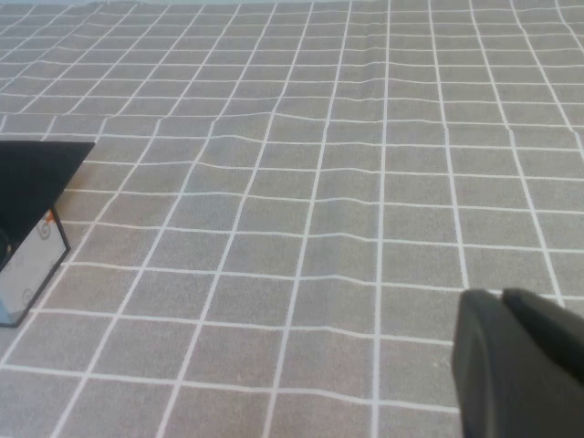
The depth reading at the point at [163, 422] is 25.6 cm.
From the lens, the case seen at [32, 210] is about 32.6 cm away.
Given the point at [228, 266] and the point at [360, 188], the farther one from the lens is the point at [360, 188].
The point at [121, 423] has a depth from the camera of 25.6 cm.
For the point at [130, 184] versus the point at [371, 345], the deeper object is the point at [130, 184].
